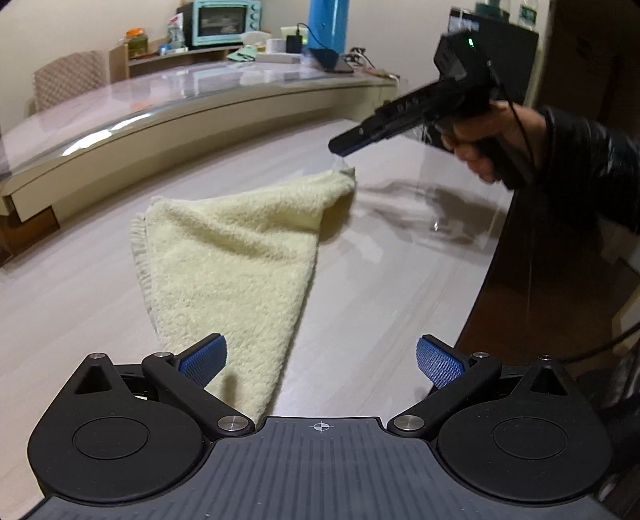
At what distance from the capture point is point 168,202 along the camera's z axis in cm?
25.9

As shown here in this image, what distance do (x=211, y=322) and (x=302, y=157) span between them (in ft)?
0.949

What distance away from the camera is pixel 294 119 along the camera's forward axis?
1.679ft

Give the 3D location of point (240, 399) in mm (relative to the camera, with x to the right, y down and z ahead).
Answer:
(-43, 75, 148)

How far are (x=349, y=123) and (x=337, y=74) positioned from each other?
138mm

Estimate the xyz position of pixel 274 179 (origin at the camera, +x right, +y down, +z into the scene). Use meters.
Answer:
(-0.055, -0.100, 0.346)

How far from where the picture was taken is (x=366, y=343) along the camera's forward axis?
18.7 centimetres

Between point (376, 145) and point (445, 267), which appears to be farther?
point (376, 145)

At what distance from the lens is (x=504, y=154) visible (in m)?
0.244

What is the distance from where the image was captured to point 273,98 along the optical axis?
17.15 inches

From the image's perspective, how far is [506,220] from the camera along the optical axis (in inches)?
13.08

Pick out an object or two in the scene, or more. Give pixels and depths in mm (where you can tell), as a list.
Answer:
- light wood-grain bench [400, 280]: 234 mm
- dark sleeve [592, 159]
- pale yellow towel [232, 255]: 228 mm
- blue cylinder [327, 23]: 682 mm
- mint-green oven [221, 22]: 1176 mm

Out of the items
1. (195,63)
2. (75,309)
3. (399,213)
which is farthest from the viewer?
(195,63)

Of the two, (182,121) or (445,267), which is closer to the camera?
(445,267)

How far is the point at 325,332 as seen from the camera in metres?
0.191

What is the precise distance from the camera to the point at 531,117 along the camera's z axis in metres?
0.218

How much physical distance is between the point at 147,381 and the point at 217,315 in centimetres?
11.0

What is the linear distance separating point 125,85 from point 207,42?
3.075 ft
